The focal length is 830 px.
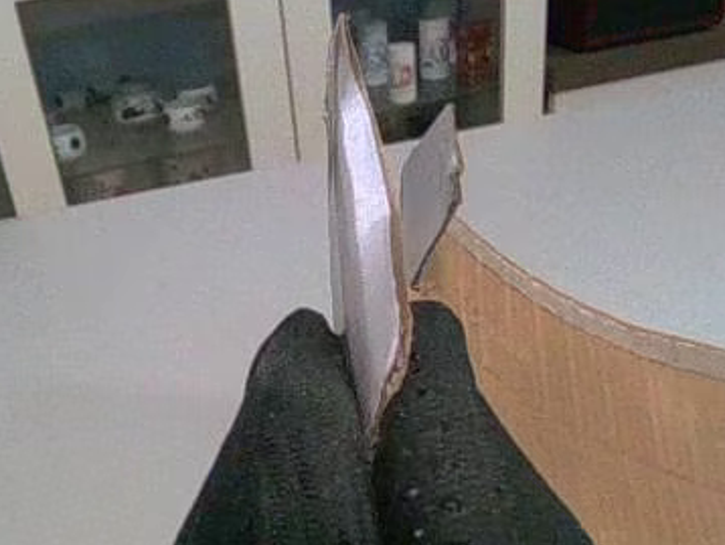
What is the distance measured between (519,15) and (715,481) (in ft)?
3.149

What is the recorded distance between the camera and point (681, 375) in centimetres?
25.5

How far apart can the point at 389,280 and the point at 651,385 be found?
0.182m

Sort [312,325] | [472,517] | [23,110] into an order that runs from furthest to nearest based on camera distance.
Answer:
[23,110], [312,325], [472,517]

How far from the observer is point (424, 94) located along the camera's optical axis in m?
1.155

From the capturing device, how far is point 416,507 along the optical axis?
0.064m

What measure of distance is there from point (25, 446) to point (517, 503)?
337 millimetres

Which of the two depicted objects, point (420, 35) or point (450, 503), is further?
point (420, 35)

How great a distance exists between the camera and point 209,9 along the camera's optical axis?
97.8 centimetres

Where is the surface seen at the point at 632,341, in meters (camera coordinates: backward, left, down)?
(-0.254, -0.079, 0.020)

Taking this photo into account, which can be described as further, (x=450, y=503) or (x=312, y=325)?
(x=312, y=325)

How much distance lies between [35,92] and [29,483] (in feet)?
2.324

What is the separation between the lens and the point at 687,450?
23.9 centimetres

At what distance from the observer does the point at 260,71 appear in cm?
101.8

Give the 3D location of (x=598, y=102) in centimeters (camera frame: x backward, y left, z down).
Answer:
(-120.1, -32.5, -23.8)

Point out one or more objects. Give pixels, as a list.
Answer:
- board [359, 205]

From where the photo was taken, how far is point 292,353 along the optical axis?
0.079 m

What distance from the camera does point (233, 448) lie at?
0.070 meters
